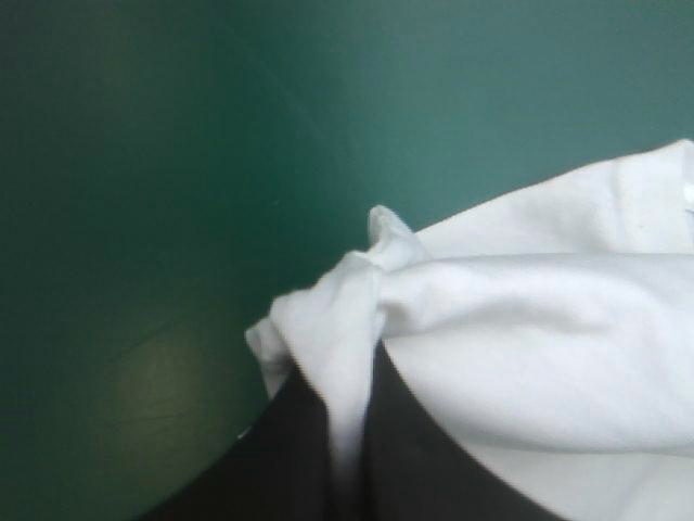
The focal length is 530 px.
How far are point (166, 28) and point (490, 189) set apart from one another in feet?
0.541

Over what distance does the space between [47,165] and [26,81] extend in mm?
41

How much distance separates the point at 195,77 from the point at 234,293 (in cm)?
10.1

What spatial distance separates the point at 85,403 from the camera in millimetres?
243

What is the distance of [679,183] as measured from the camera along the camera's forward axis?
208 mm

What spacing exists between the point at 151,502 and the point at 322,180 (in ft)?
0.527

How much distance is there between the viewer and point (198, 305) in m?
0.241

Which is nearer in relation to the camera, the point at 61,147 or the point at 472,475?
the point at 472,475

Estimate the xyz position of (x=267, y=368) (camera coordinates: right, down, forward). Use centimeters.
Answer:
(-3.3, 5.9, 23.4)

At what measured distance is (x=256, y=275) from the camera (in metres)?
0.239

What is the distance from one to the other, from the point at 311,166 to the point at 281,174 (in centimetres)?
1.4

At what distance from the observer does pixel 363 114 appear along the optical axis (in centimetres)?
23.8

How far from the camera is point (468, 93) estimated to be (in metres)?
0.234

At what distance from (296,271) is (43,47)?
0.161m

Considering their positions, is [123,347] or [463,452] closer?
[463,452]

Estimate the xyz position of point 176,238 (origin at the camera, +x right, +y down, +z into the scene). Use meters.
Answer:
(-0.076, 0.002, 0.245)

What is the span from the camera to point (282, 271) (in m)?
0.238

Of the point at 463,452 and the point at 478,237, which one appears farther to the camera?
the point at 478,237

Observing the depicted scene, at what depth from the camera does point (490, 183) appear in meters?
0.230

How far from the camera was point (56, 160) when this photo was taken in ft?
0.826

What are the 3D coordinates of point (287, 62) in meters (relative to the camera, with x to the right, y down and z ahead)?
(-0.025, -0.078, 0.244)
